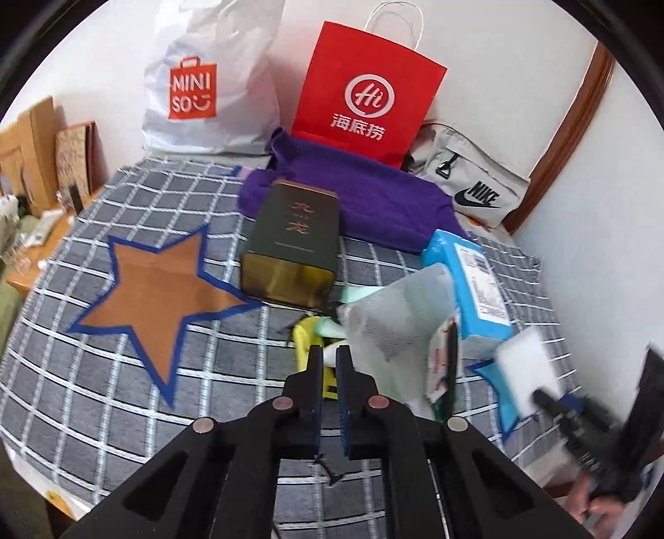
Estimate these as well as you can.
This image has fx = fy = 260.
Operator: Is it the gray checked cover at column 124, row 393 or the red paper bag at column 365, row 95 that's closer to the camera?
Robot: The gray checked cover is closer.
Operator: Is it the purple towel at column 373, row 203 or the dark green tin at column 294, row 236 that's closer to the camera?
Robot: The dark green tin is closer.
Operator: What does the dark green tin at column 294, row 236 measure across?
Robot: About 7.6 centimetres across.
